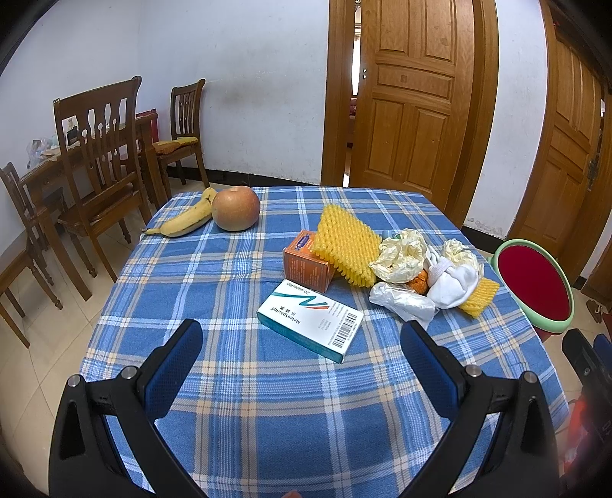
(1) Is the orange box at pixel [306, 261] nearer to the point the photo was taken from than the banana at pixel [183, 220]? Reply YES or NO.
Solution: YES.
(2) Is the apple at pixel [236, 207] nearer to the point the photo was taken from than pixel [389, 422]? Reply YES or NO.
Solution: NO.
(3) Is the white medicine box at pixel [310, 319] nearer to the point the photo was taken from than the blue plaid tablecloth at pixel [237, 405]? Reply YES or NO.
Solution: NO.
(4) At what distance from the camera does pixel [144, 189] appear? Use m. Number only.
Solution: 0.910
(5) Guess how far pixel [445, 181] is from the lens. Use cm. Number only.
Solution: 134.3
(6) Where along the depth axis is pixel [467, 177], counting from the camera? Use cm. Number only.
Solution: 107.9
